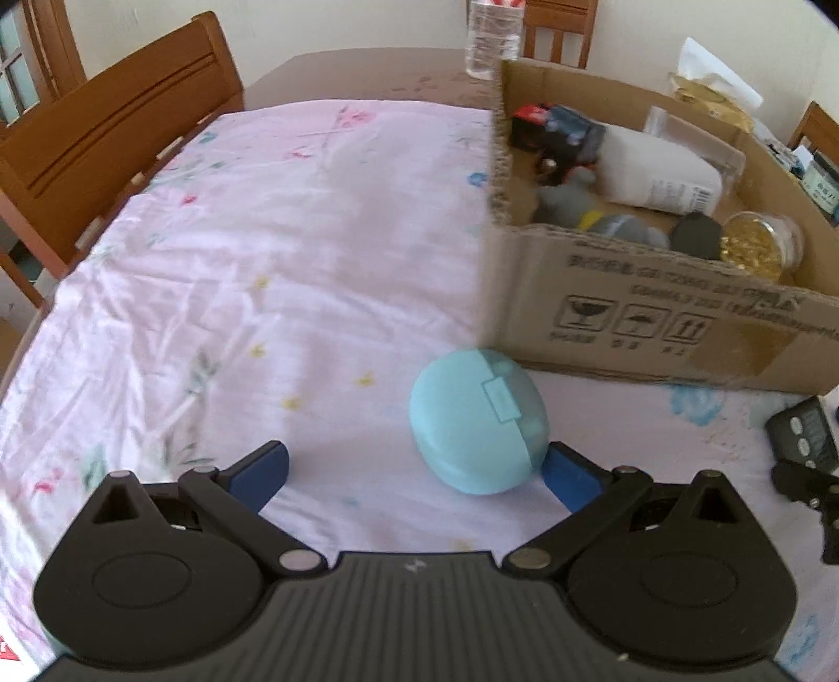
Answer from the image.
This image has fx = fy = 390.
Question: Find the distance between the floral cloth and the camera.
Answer: approx. 205 mm

Question: the light blue oval case broader than 20 mm
Write 1 for yes and 0 for no.
Answer: 1

Question: I'd like to know the distance between the floral cloth at (261, 262) and the cardboard box at (655, 326).
Answer: approx. 198 mm

Question: What's the distance to the light blue oval case from the camera position?
Answer: approx. 129 mm

